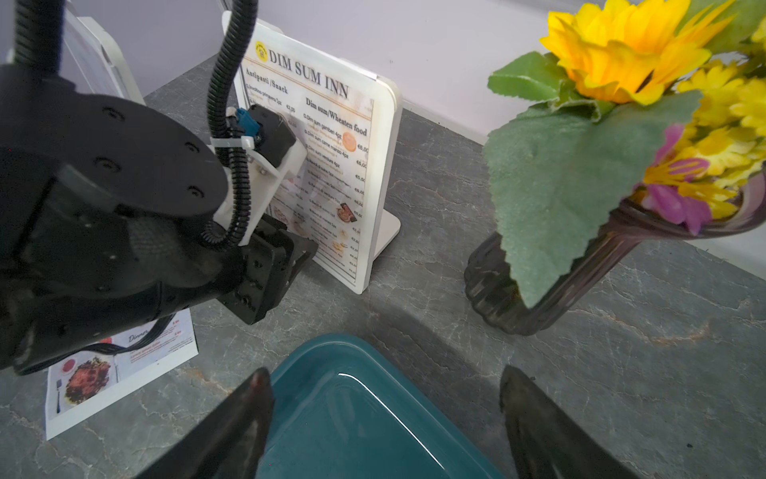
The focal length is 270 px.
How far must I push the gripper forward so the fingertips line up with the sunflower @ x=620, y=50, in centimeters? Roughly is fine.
7 centimeters.
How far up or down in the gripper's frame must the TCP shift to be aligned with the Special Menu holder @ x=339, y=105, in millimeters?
78 millimeters up.
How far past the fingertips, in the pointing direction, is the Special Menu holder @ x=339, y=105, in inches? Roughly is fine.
6 inches.
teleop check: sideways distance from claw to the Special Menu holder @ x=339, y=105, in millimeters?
36 millimeters to the left.
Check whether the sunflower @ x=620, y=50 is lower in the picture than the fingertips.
No.
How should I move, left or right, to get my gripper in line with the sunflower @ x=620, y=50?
Right.
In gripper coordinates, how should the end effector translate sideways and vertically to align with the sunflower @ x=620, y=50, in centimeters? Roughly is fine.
10 centimeters to the right; 10 centimeters up.
